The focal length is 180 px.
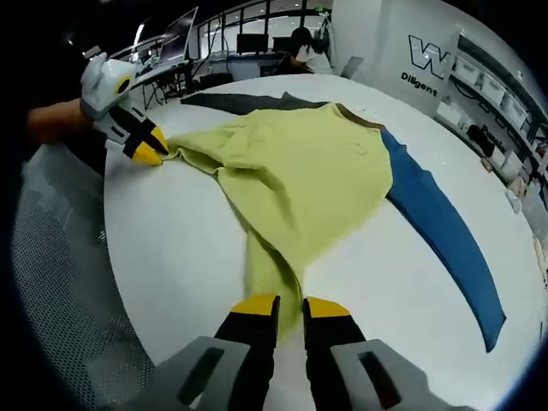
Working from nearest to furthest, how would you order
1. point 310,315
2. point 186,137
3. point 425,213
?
point 310,315, point 425,213, point 186,137

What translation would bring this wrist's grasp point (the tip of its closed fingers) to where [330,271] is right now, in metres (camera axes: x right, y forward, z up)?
(0.026, 0.010, 0.010)

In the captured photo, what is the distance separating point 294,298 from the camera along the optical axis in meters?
0.121

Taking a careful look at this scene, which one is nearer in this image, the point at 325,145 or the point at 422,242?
the point at 422,242

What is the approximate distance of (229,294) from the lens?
0.122 m

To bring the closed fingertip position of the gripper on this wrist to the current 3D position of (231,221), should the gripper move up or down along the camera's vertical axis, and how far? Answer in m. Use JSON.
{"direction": "up", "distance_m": 0.049}

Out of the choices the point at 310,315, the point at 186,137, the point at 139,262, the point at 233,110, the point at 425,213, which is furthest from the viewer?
the point at 233,110

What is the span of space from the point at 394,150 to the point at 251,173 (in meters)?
0.252

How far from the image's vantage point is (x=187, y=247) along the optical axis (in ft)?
0.467

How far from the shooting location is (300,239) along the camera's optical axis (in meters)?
0.153

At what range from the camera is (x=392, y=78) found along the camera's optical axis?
156.6cm

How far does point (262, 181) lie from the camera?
18.8cm

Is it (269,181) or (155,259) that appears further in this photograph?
(269,181)

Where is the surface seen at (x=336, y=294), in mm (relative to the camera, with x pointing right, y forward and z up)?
(41, 126, -62)

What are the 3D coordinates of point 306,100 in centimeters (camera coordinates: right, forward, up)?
(5.4, 38.1, 28.0)

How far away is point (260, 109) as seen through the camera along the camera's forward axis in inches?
12.80

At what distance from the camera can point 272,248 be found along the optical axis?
0.143 metres

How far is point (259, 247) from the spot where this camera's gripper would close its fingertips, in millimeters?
45

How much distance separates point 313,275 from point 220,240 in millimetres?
84

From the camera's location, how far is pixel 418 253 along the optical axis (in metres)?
0.150

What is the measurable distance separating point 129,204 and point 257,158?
174 mm

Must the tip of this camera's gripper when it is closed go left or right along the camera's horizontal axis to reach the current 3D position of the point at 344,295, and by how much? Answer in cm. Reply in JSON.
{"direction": "right", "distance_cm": 3.6}

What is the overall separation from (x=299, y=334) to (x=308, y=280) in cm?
4.3

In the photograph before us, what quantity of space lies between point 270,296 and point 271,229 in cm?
6.4

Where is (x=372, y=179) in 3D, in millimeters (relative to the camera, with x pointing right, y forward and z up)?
(110, 205, 43)

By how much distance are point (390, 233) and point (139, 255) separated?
9.98 inches

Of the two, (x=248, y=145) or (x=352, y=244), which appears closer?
(x=352, y=244)
